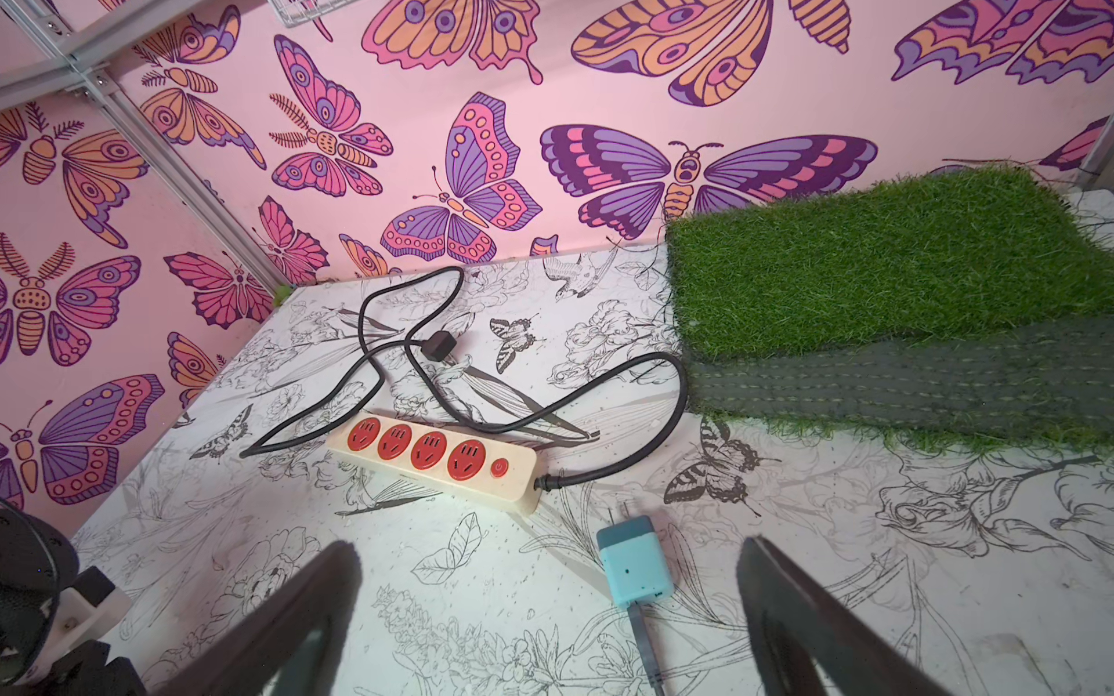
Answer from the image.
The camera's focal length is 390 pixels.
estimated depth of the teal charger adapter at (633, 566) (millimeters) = 263
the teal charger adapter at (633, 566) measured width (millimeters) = 41
